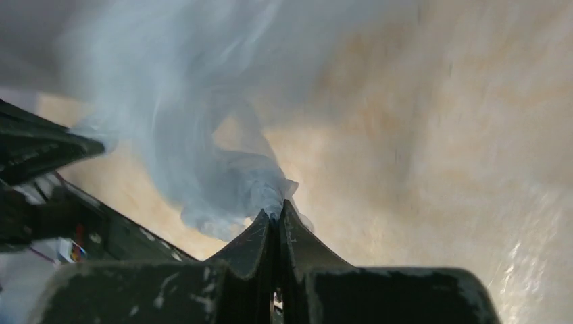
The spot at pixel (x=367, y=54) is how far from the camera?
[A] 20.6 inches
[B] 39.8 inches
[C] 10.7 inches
[C]
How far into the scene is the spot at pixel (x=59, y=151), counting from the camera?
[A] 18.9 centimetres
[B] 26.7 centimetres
[B]
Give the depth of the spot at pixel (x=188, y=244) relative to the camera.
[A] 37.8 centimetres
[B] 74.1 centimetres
[A]
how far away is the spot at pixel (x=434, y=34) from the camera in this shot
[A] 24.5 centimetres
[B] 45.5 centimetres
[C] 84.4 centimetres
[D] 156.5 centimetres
[A]
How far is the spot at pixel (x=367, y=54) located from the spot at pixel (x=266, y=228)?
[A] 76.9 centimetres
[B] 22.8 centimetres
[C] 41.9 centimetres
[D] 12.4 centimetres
[B]
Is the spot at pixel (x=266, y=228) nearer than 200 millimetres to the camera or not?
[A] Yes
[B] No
[A]
